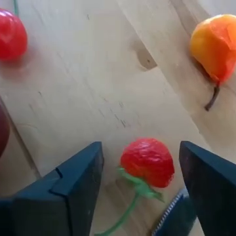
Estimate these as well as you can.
| depth reading for the small red strawberry at 147,161 | 3.7 inches |
| camera-to-point at 231,95 distance | 4.8 inches |
| viewer distance to the point at 73,134 | 4.2 inches |
| distance from the point at 61,35 to the small red strawberry at 147,161 | 3.2 inches |
| the point at 171,43 range from camera | 4.9 inches |
| 3D distance between the point at 171,43 and the point at 64,11 | 2.5 inches |
| measured depth of the point at 136,127 | 4.4 inches |
| the point at 141,210 camera depth | 4.0 inches |
